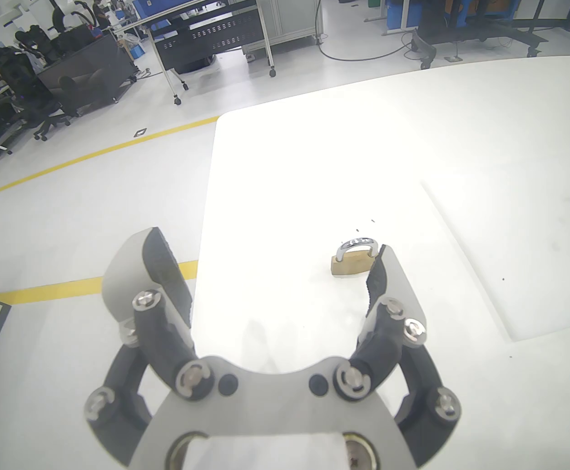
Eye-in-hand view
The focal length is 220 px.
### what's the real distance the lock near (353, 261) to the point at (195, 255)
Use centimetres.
Roughly 103.6 centimeters

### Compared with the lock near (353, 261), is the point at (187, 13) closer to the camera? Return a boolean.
False

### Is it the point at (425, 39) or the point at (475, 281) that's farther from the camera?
The point at (425, 39)

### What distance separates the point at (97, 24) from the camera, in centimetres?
Roughly 260.4 centimeters

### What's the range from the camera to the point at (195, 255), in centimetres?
Roughly 110.3 centimeters

